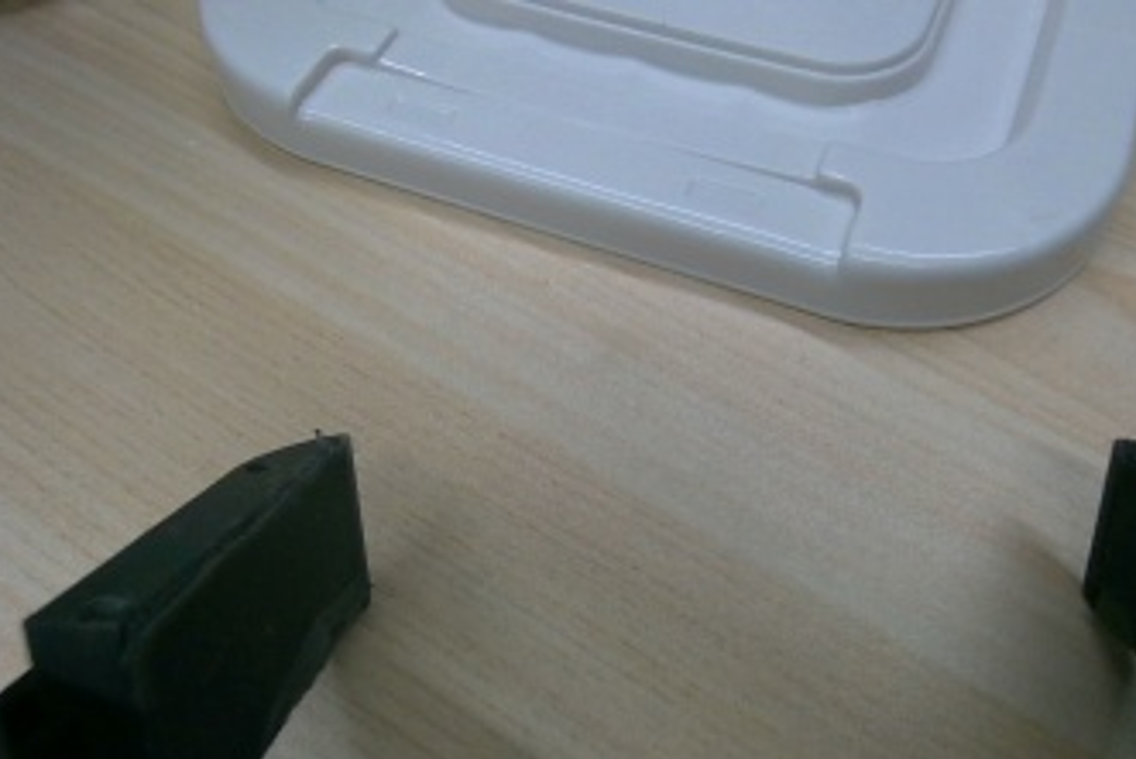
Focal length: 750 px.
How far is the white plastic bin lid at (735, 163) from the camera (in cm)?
12.2
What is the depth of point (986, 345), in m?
0.11
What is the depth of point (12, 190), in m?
0.13
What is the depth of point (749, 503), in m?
0.10
